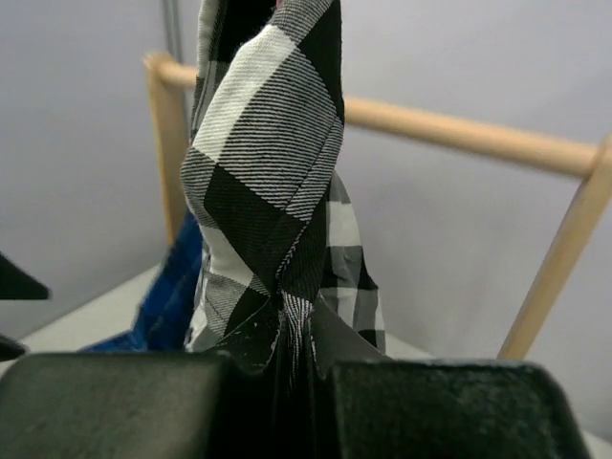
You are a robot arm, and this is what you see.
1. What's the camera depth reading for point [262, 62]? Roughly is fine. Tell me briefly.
The distance between the lens and point [262, 62] is 94mm.
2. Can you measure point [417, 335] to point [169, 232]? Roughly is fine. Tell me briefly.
Point [417, 335] and point [169, 232] sit about 606mm from each other.
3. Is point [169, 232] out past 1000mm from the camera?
No
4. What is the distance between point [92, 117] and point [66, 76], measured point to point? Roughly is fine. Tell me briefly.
Measured in 3D, the distance from point [92, 117] to point [66, 76] is 95mm.
